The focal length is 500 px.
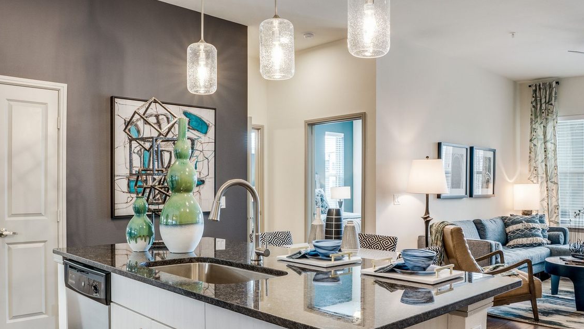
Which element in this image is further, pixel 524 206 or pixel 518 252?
pixel 524 206

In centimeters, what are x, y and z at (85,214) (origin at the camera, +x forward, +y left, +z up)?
(411, 164, -40)

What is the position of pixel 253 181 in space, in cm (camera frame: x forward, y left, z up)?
(633, 47, -22)

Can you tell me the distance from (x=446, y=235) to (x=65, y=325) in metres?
2.41

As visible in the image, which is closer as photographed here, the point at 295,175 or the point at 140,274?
the point at 140,274

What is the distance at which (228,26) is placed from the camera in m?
5.06

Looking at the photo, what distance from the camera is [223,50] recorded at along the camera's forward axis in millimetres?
5003

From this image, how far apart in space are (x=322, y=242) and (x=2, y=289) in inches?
106

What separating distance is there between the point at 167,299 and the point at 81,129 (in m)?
2.59

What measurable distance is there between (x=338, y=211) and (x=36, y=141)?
2646mm

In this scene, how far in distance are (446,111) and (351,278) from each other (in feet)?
15.6

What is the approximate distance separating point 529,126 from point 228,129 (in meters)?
5.08

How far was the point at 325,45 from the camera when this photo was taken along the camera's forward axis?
575cm

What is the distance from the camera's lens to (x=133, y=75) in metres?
4.39

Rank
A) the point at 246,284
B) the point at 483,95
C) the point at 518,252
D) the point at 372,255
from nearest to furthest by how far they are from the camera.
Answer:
1. the point at 246,284
2. the point at 372,255
3. the point at 518,252
4. the point at 483,95

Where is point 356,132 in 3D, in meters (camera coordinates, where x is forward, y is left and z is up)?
(8.54, -1.10, 0.54)

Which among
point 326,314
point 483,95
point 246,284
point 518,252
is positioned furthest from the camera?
point 483,95

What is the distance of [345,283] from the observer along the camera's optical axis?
1.84m

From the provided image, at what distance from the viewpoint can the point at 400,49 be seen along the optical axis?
5586 millimetres

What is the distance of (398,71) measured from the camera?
552 centimetres

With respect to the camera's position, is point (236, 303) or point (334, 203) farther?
point (334, 203)

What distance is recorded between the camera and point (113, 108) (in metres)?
4.26

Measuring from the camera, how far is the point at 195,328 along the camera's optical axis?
181 centimetres
